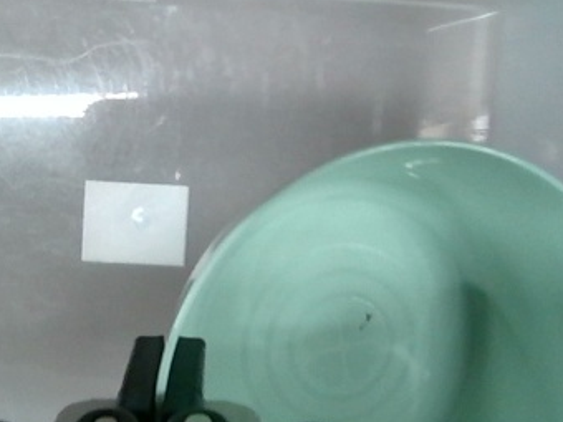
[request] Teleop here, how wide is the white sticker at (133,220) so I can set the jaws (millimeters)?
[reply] Just about 45 millimeters.
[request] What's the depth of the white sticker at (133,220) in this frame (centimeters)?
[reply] It's about 28.0 centimeters away.
